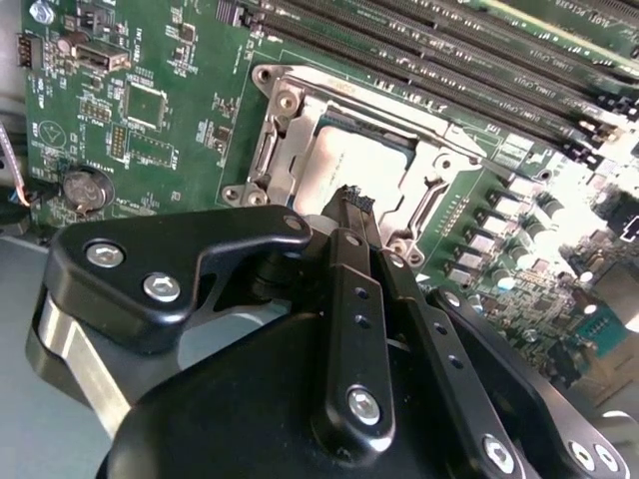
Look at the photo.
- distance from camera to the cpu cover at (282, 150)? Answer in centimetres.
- The depth is 16.5 centimetres.
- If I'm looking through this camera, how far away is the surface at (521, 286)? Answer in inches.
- Close to 7.9 inches.
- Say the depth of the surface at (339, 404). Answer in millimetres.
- 61 millimetres, roughly.
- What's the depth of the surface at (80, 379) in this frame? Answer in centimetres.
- Approximately 7.1 centimetres.
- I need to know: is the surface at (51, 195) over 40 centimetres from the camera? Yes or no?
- no
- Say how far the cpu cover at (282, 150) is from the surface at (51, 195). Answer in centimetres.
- 11.6 centimetres or so.
